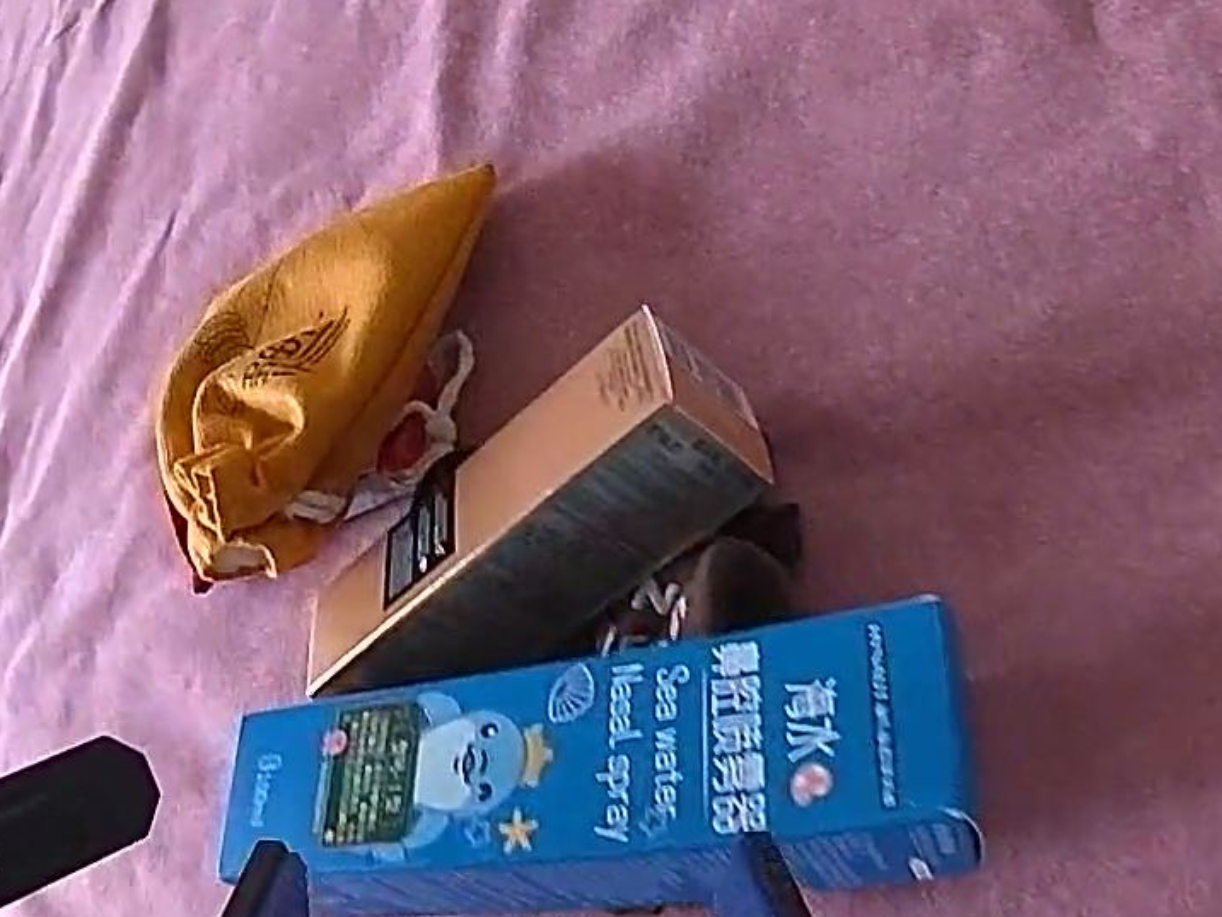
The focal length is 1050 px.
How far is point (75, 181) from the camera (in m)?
0.441
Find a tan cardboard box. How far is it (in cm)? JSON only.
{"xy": [546, 511], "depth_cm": 22.2}
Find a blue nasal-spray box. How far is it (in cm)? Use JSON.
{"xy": [599, 765], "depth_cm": 21.0}
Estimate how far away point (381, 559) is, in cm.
26.3
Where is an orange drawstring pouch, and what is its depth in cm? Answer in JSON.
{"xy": [306, 357], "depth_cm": 28.3}
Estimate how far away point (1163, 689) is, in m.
0.203
